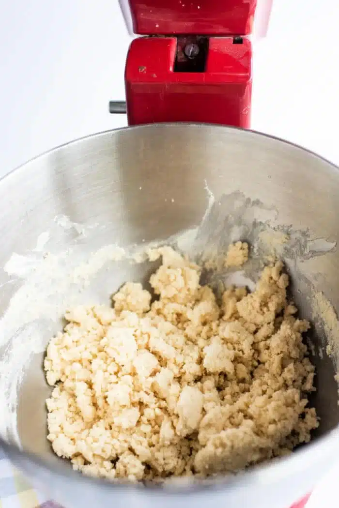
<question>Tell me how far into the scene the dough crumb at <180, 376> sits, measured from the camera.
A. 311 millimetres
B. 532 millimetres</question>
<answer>B</answer>
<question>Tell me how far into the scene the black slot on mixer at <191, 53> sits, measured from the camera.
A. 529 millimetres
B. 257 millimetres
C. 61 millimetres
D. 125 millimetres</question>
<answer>A</answer>
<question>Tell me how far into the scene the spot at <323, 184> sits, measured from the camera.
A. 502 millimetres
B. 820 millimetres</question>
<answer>A</answer>
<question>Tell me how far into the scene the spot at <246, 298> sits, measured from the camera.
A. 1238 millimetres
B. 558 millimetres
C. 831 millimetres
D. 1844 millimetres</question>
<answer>B</answer>
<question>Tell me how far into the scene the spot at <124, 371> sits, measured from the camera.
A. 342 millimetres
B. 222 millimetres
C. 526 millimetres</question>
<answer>C</answer>
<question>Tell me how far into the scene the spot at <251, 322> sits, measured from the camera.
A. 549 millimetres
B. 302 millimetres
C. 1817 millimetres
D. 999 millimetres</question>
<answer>A</answer>
